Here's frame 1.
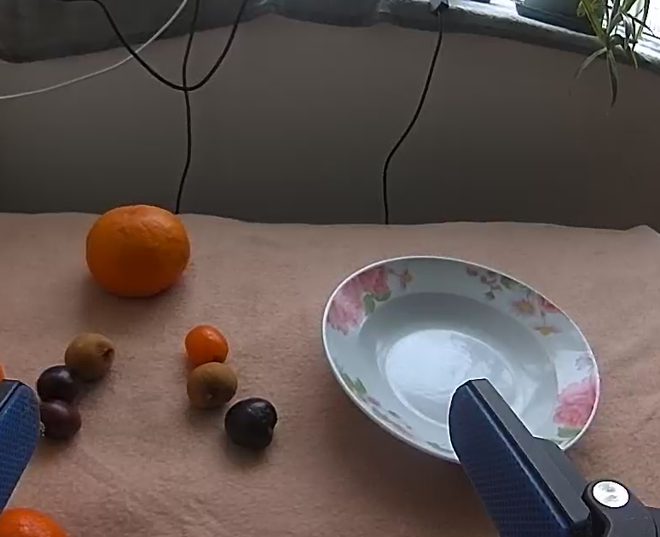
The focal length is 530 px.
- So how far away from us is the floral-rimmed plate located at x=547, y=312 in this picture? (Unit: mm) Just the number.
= 345
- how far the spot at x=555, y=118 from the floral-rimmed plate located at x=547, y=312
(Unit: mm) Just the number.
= 374
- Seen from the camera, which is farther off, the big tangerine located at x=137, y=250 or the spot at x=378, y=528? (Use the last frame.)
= big tangerine located at x=137, y=250
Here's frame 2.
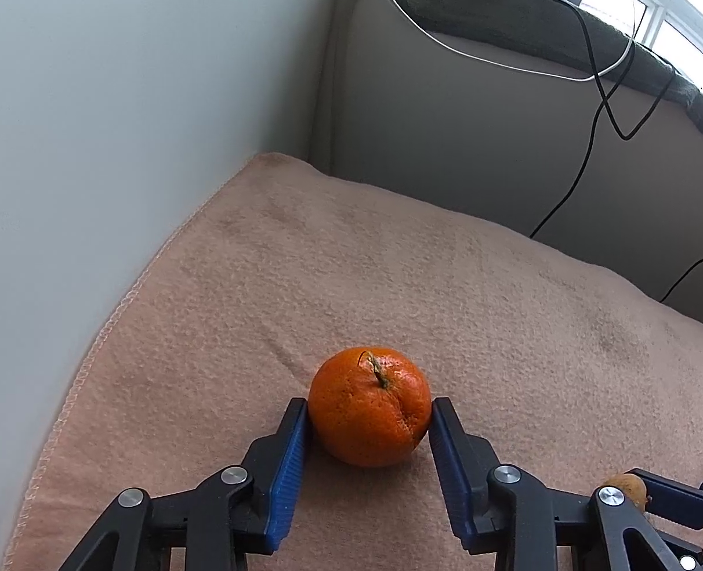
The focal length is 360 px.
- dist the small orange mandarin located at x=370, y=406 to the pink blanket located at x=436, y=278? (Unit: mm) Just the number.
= 99
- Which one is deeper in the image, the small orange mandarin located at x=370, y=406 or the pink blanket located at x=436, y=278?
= pink blanket
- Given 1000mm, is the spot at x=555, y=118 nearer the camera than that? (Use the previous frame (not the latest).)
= Yes
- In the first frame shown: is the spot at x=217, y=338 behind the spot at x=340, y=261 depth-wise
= No
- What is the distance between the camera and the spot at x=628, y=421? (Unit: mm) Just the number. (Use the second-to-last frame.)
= 300
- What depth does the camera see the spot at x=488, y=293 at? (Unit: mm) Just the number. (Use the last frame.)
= 181
